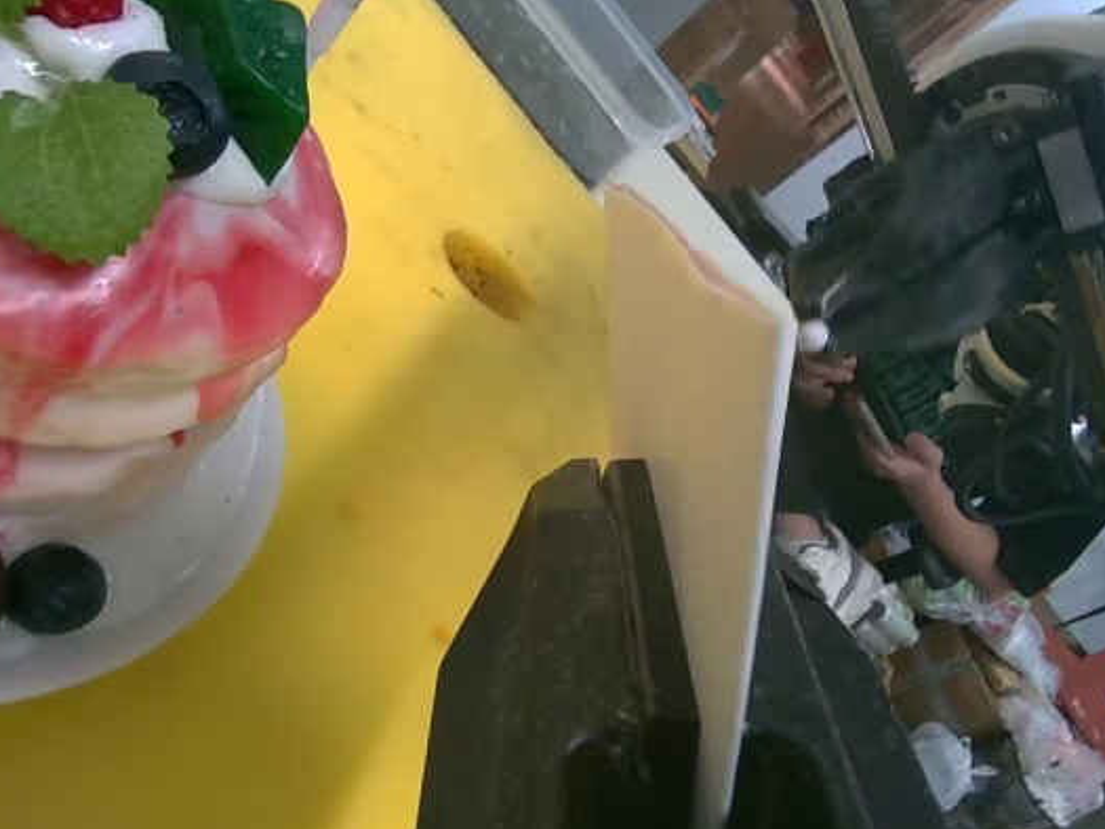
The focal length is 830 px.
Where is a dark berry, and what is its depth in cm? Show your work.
Location: (55, 581)
Endpoints: (56, 546), (56, 634)
Apparent size = 634 − 546 = 88 px
Physical size ≈ 1.2 cm
Distance from the camera = focal length × physical size / apparent size = 830 × 1.2 / 88 = 11.3 cm
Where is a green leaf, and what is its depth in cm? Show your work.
Location: (70, 167)
Endpoints: (67, 87), (67, 259)
Apparent size = 259 − 87 = 172 px
Physical size ≈ 1.8 cm
Distance from the camera = focal length × physical size / apparent size = 830 × 1.8 / 172 = 8.7 cm
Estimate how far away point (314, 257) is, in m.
0.122
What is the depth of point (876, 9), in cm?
17.1
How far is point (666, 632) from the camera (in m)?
0.063
